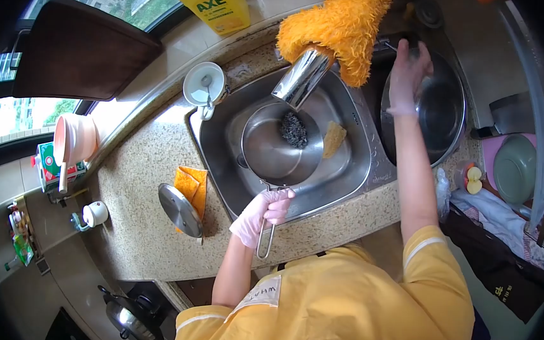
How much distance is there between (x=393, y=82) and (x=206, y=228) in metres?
0.577

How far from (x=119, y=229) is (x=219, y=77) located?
74.8 cm

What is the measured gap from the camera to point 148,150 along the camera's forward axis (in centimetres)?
51.6

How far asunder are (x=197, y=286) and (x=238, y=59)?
0.985m

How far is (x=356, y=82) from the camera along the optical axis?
153 millimetres

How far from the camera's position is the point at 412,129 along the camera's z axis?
0.258 meters

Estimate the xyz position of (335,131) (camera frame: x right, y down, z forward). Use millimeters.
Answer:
(197, -120, 575)

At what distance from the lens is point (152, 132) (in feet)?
1.647

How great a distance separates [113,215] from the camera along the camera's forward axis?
0.613 metres

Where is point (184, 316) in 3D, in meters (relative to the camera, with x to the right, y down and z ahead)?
(-0.167, 0.275, 0.263)

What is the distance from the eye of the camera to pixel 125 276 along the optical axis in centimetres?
70.4

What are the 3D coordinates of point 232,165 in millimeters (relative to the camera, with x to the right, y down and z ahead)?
(-133, -15, 658)

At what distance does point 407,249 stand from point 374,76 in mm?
529

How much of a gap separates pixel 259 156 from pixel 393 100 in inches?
13.55

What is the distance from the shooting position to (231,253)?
36.8cm

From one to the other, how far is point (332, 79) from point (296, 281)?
22.53 inches

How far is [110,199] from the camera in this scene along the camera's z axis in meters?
0.599

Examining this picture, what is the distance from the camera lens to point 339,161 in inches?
24.64
